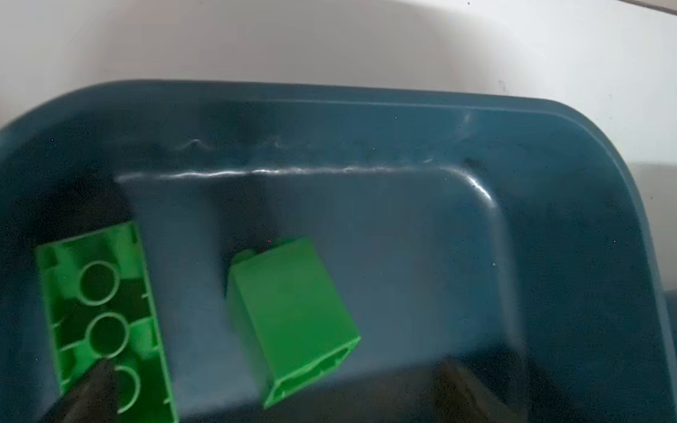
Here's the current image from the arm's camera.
(1) how far away is the spot at pixel (31, 387) from the camera in this shot
I need it in centimetres.
Solution: 12.9 centimeters
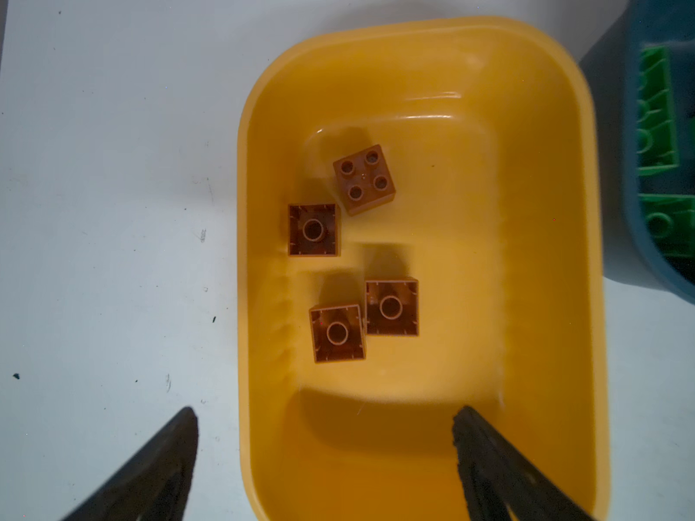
(2) how far away is the spot at pixel (335, 265) from the camera in this shot
I need it in centimetres.
Solution: 20.2 centimeters
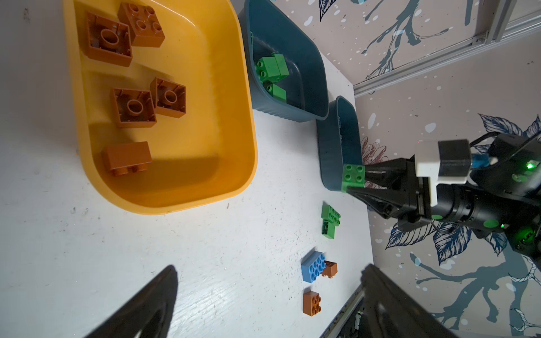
(3) how far away is the spot at pixel (424, 311) from the camera in this shot
I need it in centimetres.
Solution: 6.6 centimeters
